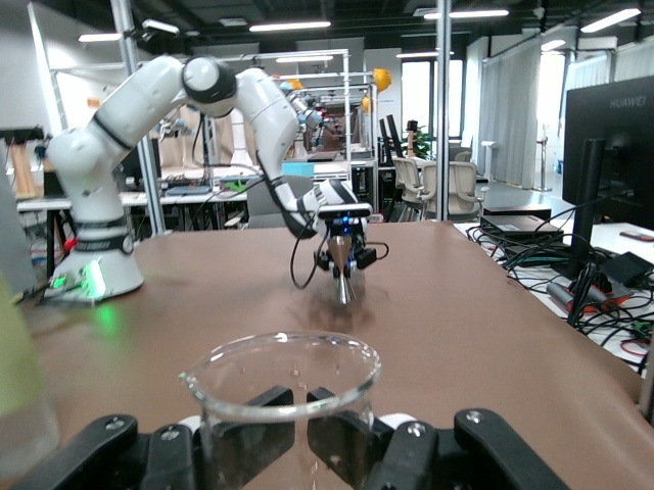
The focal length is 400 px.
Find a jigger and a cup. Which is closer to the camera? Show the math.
Jigger: at (339, 244), depth ≈ 79.7 cm
Cup: at (287, 423), depth ≈ 10.0 cm
Depths: 10.0 < 79.7
Closer: cup
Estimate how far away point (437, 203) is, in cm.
157.9
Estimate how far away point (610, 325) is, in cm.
72.6
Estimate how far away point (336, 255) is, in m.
0.806
